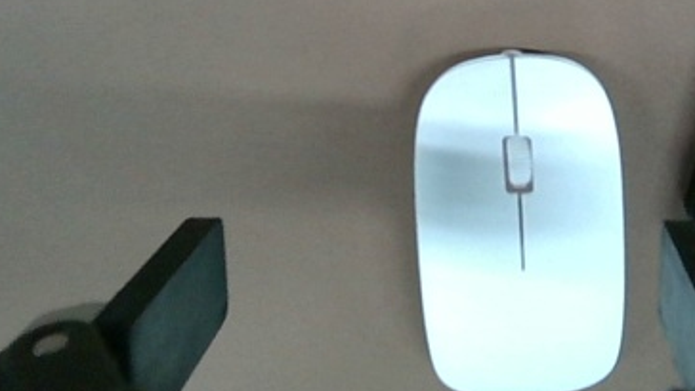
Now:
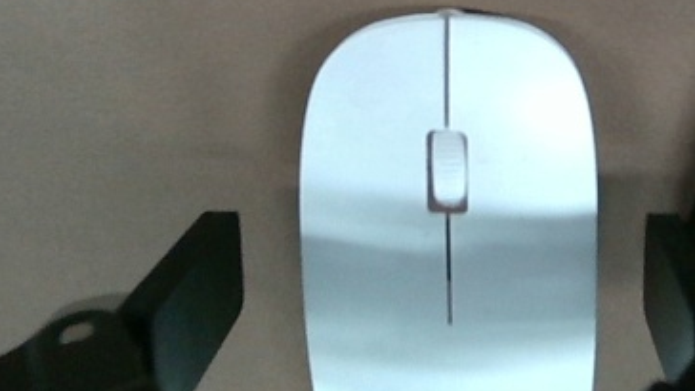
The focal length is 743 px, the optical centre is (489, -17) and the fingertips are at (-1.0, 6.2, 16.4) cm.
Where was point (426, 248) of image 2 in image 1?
[505, 217]
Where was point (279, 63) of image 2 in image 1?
[391, 92]
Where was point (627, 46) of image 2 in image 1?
[636, 69]
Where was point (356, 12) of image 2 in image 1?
[445, 53]
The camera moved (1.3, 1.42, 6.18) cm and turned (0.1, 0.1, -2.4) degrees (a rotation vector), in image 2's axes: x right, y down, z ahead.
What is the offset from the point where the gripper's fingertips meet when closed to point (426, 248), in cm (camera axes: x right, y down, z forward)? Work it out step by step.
In image 1: (505, 217)
Lens distortion: small
With the camera's turn undone = (505, 217) rotated by (-0.1, -0.1, 2.4) degrees = (494, 219)
Parallax in x = 494 - 426 = 68 px
Pixels from centre = 494 - 489 = 5 px
Depth = (focal length × move right - pixels from centre × move ahead) / parallax = (743 × 1.3 - 5 × 6.18) / 68 = (965.9 - 30.9) / 68 = 935 / 68 = 13.8 cm
Right of the camera = (x - centre x) × depth / focal length = (426 - 489) × 13.8 / 743 = -1.2 cm
Down from the camera = (y - centre y) × depth / focal length = (248 - (-17)) × 13.8 / 743 = 4.9 cm
Offset = (right, down, depth) - fingertips = (-1.2, 4.9, 13.8) - (-1.0, 6.2, 16.4) = (-0.2, -1.3, -2.6) cm
Between the fingers? maybe
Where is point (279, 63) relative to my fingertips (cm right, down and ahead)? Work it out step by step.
In image 1: (391, 92)
Lens distortion: small
With the camera's turn undone = (391, 92) rotated by (-0.1, -0.1, 2.4) degrees = (385, 89)
Parallax in x = 385 - 279 = 106 px
Pixels from centre = 385 - 489 = -104 px
Depth = (focal length × move right - pixels from centre × move ahead) / parallax = (743 × 1.3 - (-104) × 6.18) / 106 = (965.9 - (-642.72)) / 106 = 1608.62 / 106 = 15.2 cm
Right of the camera = (x - centre x) × depth / focal length = (279 - 489) × 15.2 / 743 = -4.3 cm
Down from the camera = (y - centre y) × depth / focal length = (63 - (-17)) × 15.2 / 743 = 1.6 cm
Offset = (right, down, depth) - fingertips = (-4.3, 1.6, 15.2) - (-1.0, 6.2, 16.4) = (-3.3, -4.6, -1.2) cm
Between the fingers? no
